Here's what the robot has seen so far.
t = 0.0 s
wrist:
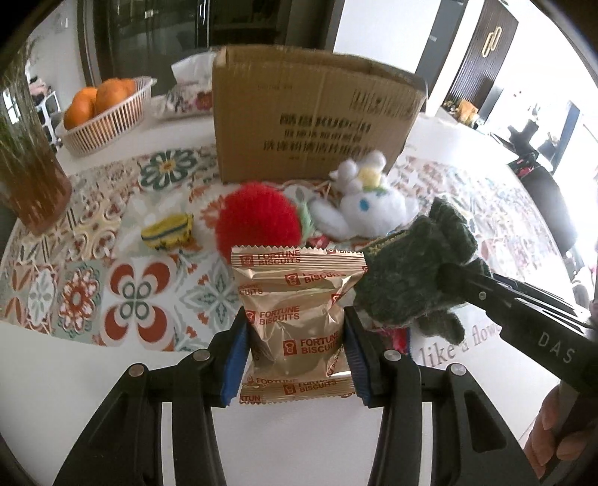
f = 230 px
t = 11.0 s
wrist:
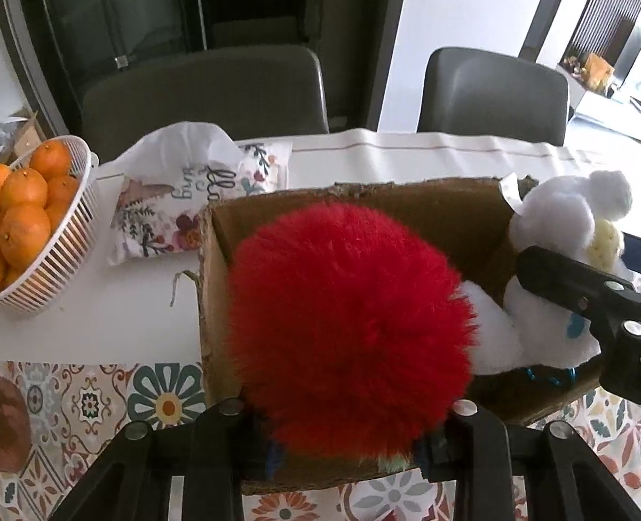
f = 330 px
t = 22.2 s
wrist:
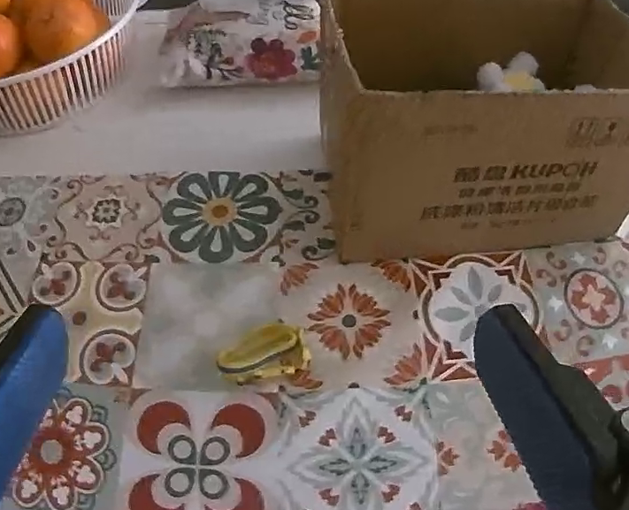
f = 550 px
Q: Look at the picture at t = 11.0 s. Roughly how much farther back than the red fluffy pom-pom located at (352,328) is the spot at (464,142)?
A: about 382 mm
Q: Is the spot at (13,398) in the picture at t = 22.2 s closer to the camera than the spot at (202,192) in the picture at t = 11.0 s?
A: yes
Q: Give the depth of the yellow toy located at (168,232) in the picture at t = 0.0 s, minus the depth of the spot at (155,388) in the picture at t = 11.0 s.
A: -60 mm
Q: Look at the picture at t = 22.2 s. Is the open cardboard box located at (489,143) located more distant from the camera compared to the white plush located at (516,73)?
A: no
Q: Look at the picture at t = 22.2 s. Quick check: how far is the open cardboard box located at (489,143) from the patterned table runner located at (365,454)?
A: about 196 mm
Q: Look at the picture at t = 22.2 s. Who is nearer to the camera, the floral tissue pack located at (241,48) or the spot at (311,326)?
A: the spot at (311,326)
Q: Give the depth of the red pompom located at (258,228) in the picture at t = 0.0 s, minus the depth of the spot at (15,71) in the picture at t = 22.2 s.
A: -258 mm
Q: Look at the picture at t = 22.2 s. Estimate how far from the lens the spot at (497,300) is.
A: about 375 mm
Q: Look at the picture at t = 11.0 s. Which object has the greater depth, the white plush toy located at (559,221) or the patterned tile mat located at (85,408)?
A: the patterned tile mat
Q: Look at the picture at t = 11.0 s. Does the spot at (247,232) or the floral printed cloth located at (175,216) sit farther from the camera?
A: the floral printed cloth located at (175,216)
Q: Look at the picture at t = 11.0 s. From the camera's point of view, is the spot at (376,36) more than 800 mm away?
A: yes
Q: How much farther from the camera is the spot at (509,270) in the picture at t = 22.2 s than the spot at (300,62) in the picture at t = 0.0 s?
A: 142 mm
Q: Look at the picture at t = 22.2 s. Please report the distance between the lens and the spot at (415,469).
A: about 304 mm
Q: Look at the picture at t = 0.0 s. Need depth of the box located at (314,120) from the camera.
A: about 210 mm
